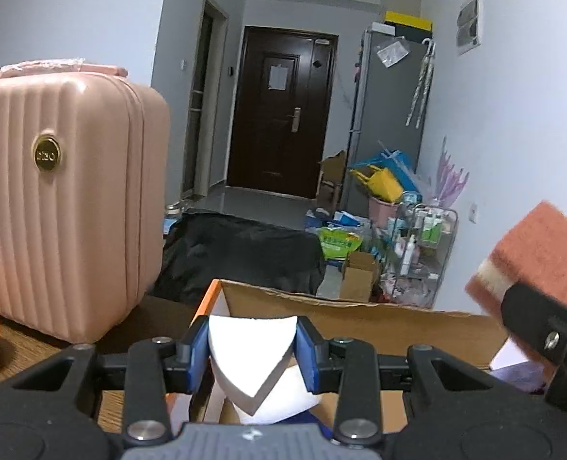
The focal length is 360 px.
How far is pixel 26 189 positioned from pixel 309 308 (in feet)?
0.855

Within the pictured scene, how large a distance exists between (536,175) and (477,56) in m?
0.939

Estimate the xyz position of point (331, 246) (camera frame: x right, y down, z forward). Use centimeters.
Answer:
(33.4, 11.8, 253.3)

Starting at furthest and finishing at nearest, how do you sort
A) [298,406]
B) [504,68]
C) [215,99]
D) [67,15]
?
[215,99]
[67,15]
[504,68]
[298,406]

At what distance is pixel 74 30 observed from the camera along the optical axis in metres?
2.176

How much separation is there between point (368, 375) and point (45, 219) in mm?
253

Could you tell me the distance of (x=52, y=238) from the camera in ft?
0.773

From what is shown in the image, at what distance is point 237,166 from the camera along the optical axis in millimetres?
4679

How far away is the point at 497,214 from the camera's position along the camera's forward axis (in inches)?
51.49

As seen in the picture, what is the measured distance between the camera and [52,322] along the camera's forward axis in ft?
0.850

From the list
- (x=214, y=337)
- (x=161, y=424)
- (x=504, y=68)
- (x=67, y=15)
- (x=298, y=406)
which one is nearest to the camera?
(x=161, y=424)

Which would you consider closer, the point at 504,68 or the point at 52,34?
the point at 504,68

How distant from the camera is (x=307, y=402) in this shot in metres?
0.213

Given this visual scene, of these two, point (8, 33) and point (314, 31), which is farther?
point (314, 31)

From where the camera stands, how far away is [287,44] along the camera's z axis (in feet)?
13.600

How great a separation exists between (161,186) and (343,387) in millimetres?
305

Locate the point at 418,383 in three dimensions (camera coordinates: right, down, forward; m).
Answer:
(0.035, 0.039, 0.082)

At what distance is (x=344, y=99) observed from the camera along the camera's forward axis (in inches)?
168.50

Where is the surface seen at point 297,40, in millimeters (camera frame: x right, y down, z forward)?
(213, -2370, 4117)

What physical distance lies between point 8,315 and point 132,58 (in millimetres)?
2497

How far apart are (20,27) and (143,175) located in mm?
3368

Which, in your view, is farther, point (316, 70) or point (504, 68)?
point (316, 70)

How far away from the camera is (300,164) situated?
4.580 m
